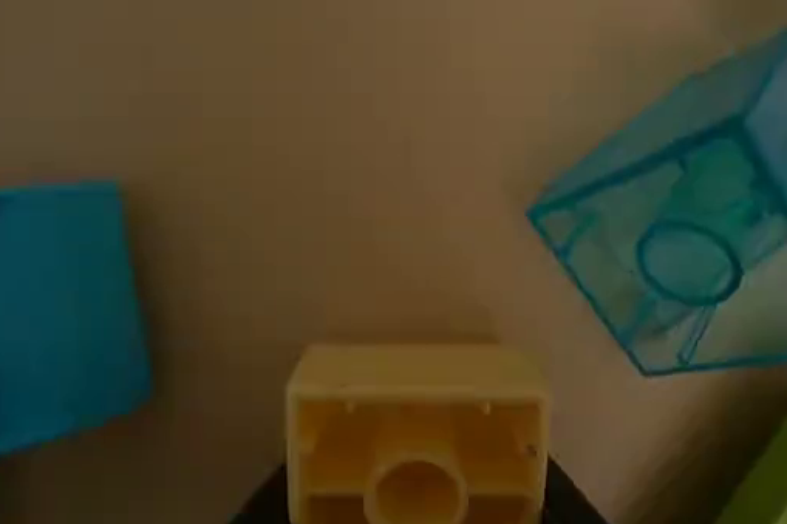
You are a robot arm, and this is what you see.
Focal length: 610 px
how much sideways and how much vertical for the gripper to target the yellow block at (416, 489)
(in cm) 0.0 centimetres to the left; 1.5 centimetres up
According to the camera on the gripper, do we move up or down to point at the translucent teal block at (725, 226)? Up
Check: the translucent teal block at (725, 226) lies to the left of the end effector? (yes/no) No
